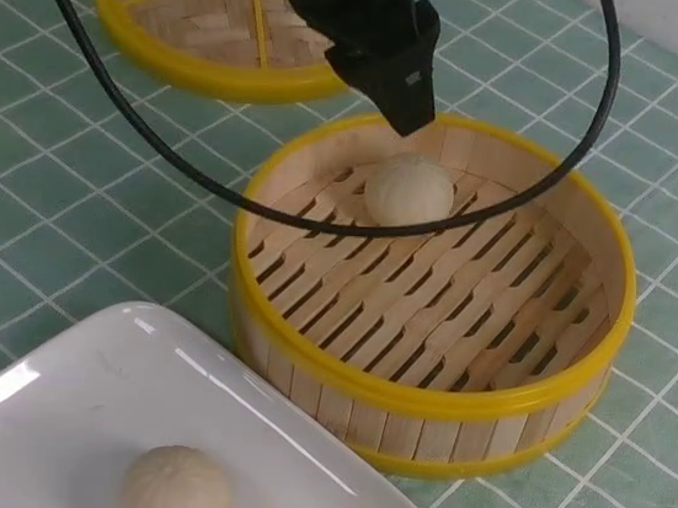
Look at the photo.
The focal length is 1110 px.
**Judging by depth only, is point (649, 166) nearer to the viewer than point (170, 416)?**
no

**From where the camera sits, does point (155, 331) lie nearer than point (112, 129)?**
yes

**Find out if point (519, 311) is farther than 50 in from the camera**
no

**how far is point (170, 416) from point (311, 206) in real life
(in inches)**
Roughly 6.5 in in a straight line.

